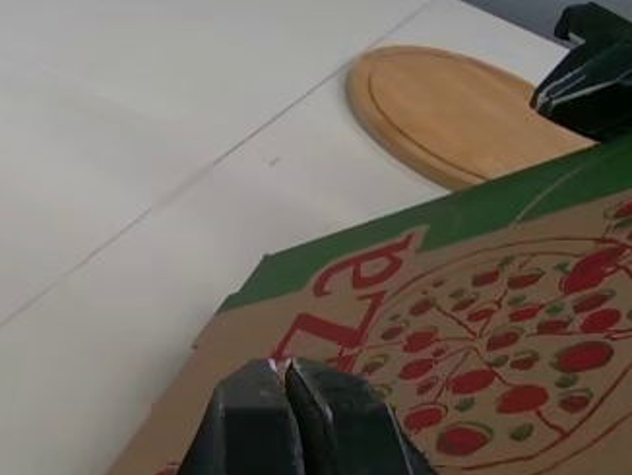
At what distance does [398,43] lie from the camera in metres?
0.647

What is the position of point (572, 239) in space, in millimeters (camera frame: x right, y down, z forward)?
(64, 1, 204)

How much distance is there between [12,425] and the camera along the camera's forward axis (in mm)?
258

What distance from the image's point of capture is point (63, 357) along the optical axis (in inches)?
11.38

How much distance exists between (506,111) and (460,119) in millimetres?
49

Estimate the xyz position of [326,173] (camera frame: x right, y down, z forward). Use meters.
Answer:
(0.005, -0.037, 0.458)

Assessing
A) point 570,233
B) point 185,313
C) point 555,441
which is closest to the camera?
point 555,441

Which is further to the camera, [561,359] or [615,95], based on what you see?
[615,95]

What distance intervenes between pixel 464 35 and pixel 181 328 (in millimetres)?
471

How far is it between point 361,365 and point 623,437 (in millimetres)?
79

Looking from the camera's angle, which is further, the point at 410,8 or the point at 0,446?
the point at 410,8

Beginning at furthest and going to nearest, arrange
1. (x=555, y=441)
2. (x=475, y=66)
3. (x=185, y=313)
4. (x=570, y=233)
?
(x=475, y=66), (x=185, y=313), (x=570, y=233), (x=555, y=441)

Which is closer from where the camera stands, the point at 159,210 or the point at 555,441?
the point at 555,441

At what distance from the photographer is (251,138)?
46.2 centimetres

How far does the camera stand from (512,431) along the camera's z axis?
5.58 inches

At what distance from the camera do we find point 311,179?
449 mm

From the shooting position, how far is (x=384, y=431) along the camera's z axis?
2.88 inches

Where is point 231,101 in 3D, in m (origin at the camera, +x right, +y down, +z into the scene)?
(-0.054, -0.085, 0.488)

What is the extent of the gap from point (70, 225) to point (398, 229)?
6.32 inches

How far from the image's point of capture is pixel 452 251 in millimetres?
235

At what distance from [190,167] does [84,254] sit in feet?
0.330

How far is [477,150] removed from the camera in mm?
509

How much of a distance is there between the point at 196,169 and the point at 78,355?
155 mm
